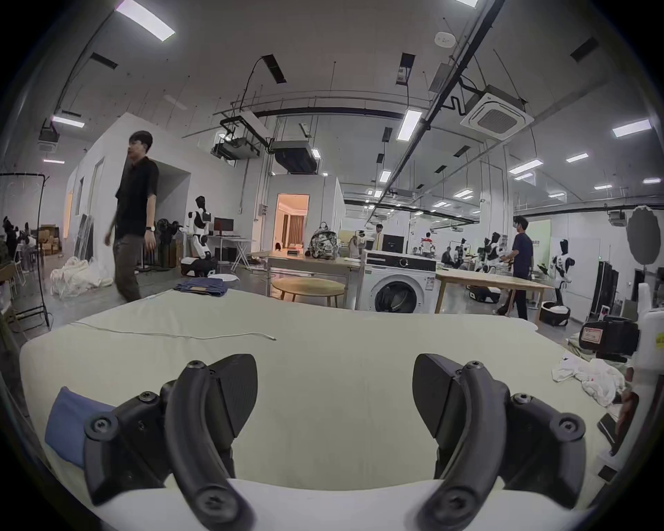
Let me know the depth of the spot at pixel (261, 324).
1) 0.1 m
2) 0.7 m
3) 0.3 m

2

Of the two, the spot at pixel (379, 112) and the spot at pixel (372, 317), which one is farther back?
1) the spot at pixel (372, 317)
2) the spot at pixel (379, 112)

2

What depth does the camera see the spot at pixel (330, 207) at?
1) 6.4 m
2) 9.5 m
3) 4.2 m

1

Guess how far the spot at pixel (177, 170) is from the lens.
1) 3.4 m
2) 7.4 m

1

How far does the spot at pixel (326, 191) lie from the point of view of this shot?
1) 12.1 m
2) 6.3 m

2

